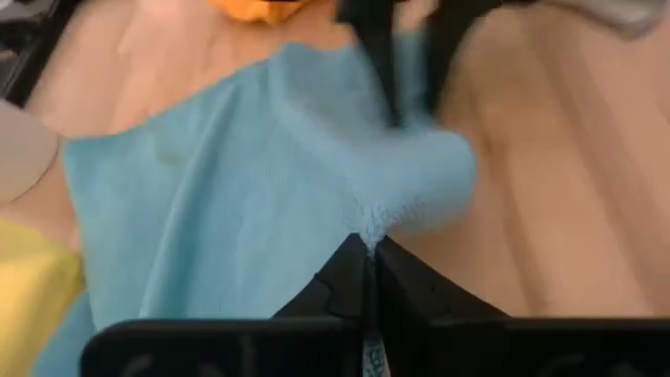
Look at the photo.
| end effector approach distance the yellow towel seen at [40, 267] | 9.3 cm |
| end effector approach distance the blue cloth seen at [224, 195] | 12.3 cm |
| lateral and vertical fingertip move to the yellow towel seen at [40, 267] | 20.7 cm left; 6.7 cm down |
| lateral correction for the blue cloth seen at [224, 195] | 8.9 cm left |
